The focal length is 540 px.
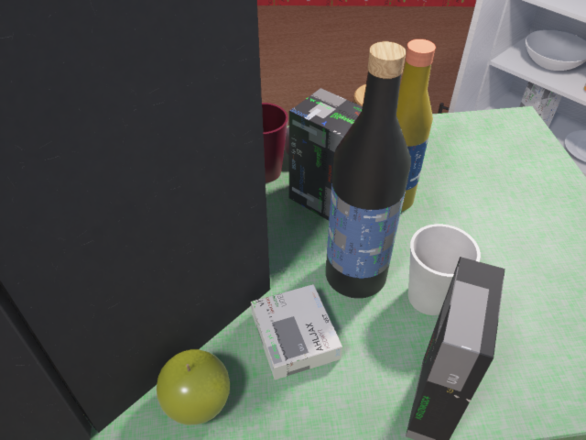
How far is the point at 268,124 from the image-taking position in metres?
0.77

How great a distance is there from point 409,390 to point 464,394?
0.426 feet

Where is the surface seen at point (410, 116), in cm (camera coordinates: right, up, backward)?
(13.8, 12.1, -63.4)

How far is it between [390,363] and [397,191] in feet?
0.63

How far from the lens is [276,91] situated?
2622 mm

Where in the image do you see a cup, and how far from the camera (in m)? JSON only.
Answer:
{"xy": [439, 258], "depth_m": 0.633}

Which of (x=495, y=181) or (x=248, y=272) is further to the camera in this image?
(x=495, y=181)

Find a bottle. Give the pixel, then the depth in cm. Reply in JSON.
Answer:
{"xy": [369, 182], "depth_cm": 50.8}

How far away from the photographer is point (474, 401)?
1.821 ft

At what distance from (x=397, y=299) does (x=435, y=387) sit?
20.0cm

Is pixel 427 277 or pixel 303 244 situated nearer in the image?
pixel 427 277

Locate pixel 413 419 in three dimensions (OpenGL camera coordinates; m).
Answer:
(0.111, -0.184, -0.499)

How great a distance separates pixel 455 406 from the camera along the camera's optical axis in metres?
0.46

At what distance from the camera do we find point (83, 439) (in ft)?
1.71

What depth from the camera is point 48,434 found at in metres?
0.50

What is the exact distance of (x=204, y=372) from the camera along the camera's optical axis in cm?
50.8

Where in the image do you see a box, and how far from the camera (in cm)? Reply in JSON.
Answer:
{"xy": [458, 350], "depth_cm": 40.1}

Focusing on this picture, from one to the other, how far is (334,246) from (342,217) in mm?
53

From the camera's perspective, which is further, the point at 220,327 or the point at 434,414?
the point at 220,327

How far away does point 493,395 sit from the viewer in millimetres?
560
